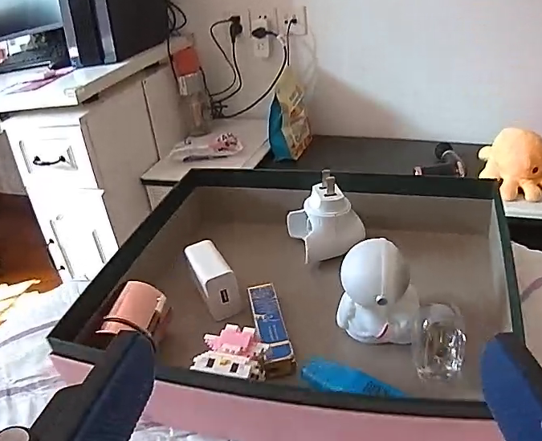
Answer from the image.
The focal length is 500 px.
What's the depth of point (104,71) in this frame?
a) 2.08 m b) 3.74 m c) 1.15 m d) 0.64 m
c
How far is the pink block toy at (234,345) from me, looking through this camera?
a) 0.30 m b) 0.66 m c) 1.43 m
a
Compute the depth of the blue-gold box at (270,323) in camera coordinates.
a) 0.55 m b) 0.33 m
b
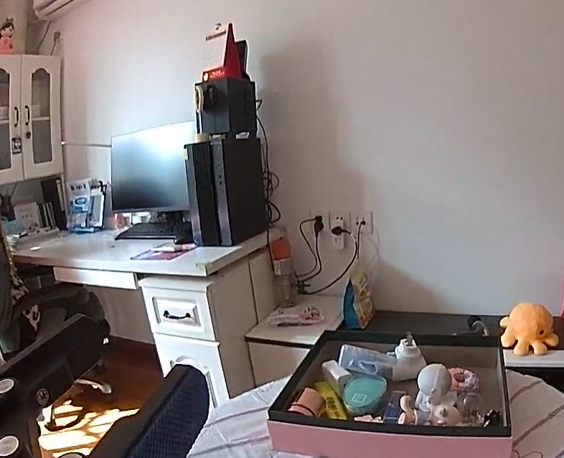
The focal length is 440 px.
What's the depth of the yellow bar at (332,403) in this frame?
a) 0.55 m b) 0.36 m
a
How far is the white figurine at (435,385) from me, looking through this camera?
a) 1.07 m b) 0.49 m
b
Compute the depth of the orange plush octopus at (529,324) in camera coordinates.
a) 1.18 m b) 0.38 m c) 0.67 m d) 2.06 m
a
